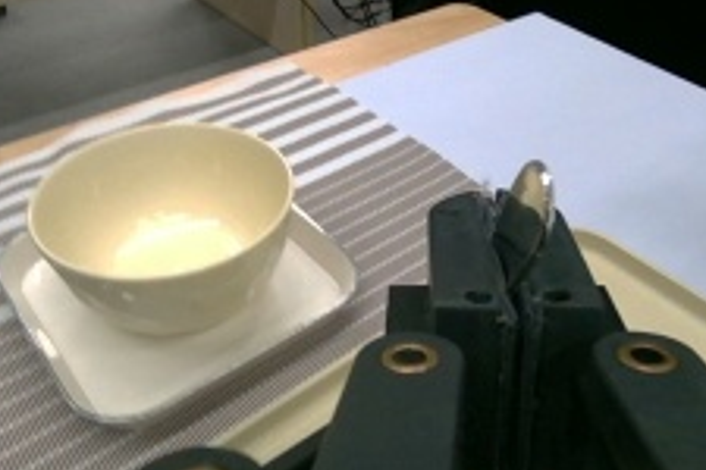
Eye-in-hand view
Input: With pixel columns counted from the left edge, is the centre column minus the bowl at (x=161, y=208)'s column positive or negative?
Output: positive
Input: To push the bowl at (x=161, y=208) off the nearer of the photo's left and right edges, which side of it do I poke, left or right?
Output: right
